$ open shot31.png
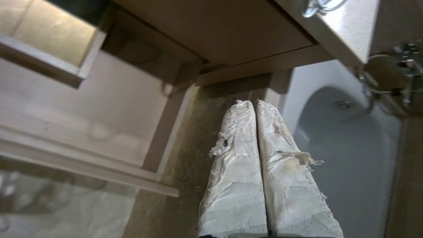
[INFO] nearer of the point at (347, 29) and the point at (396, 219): point at (347, 29)
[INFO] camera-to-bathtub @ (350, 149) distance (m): 0.924
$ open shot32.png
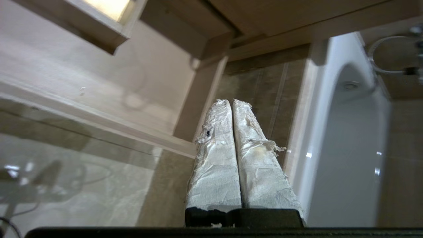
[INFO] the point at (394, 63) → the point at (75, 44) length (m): 1.050
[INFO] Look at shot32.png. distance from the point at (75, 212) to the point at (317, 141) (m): 0.805
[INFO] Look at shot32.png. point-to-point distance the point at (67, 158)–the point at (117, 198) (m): 0.236
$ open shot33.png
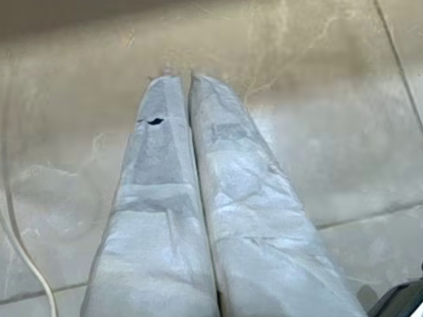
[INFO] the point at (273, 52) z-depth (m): 0.753
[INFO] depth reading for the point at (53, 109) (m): 0.706
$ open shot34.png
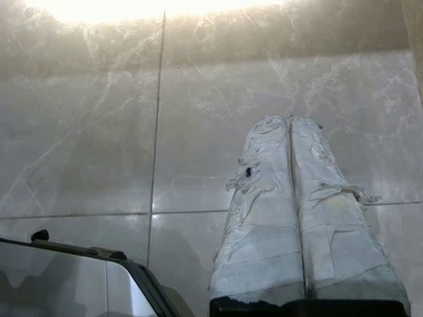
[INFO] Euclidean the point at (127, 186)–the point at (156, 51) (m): 0.318
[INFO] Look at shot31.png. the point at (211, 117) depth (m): 0.845
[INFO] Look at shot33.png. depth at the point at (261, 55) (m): 0.750
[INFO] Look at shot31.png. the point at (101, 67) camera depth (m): 0.757
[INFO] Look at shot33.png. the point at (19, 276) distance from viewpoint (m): 0.666
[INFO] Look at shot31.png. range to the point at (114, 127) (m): 0.779
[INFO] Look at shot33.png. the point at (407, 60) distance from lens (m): 0.769
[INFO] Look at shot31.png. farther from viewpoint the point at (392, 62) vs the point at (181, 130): point at (181, 130)
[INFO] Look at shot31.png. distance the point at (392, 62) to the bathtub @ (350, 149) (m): 0.321
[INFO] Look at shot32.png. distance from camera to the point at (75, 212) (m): 0.729
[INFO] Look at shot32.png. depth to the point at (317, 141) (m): 0.535
